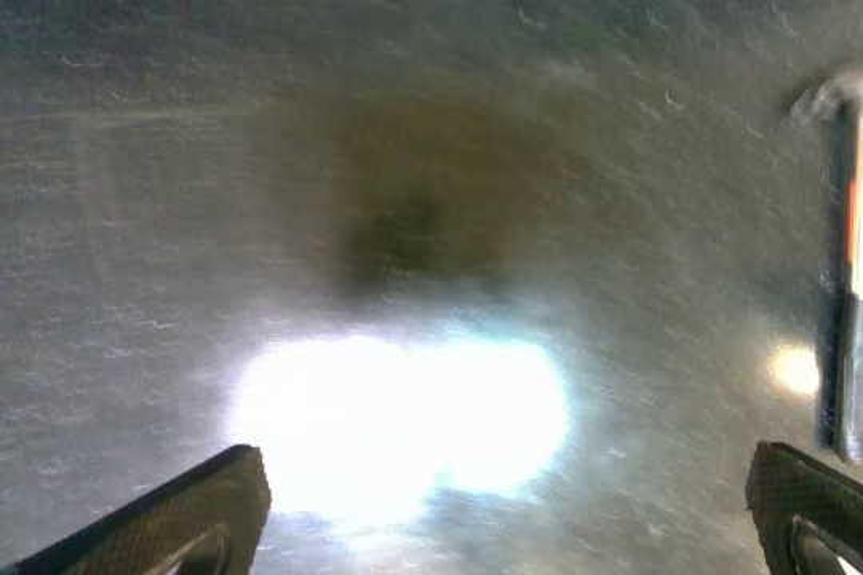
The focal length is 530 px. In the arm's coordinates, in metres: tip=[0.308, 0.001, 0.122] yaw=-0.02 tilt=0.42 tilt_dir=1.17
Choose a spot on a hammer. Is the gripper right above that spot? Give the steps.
Hammer: pixel (852, 262)
Where the gripper would land: (465, 336)
Error right in the picture ≈ 0.178 m
Error up in the picture ≈ 0.034 m
Picture right, in the arm's axes = (cos(yaw), sin(yaw)) = (cos(-0.02), sin(-0.02)) = (1.000, -0.020)
Picture up, in the arm's axes = (-sin(yaw), cos(yaw)) = (0.020, 1.000)
Move = error right · picture right + error up · picture up = 0.178 · (1.000, -0.020) + 0.034 · (0.020, 1.000) = (0.179, 0.030) m
Goal = tip + move = (0.308, 0.001) + (0.179, 0.030) = (0.487, 0.031) m
Distance to move = √(0.179² + 0.030²) = 0.181 m
Lined up (within 0.02 m)? 0.181 ≥ 0.02, so no
